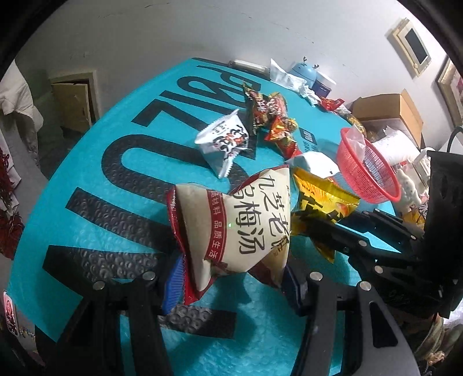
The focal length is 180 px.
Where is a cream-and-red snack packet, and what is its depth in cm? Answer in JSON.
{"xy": [224, 234], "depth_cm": 8.5}
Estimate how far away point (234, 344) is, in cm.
10.5
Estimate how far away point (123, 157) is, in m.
0.17
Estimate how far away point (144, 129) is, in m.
0.20
